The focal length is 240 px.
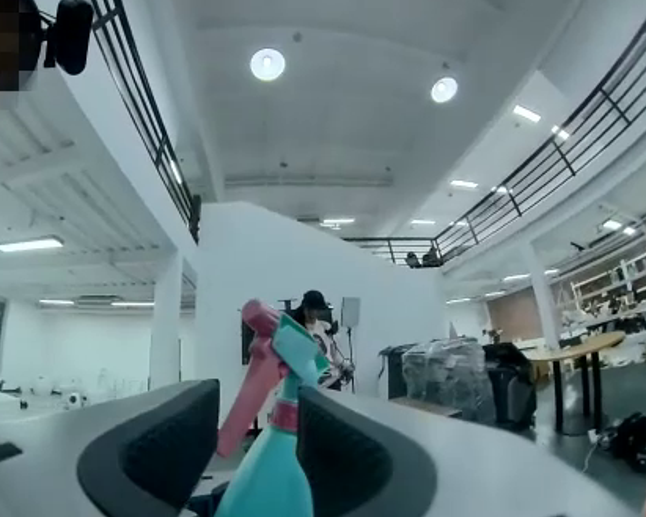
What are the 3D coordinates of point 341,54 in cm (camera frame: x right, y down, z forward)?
(49.8, -341.0, 340.2)

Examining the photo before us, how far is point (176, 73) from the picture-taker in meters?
2.751

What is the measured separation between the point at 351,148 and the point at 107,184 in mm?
4932

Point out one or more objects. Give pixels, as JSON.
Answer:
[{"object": "bottle", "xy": [264, 498]}]

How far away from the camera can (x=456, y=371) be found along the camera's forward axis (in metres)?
1.829

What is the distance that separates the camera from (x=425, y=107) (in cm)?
446.2

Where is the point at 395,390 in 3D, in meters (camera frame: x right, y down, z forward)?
(0.974, 1.634, 2.812)

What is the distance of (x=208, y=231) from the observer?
3150mm

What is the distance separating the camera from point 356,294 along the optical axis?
138.56 inches

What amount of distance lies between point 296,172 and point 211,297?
12.981 ft

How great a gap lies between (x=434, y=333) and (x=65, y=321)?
7.491m

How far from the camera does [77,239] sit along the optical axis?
1911mm

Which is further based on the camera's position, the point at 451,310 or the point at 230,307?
the point at 451,310

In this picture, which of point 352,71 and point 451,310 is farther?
point 451,310

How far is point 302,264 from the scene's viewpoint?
338.0cm

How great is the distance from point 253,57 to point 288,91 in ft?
3.501

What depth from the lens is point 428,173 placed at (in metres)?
6.096

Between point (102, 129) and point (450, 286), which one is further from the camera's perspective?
point (450, 286)
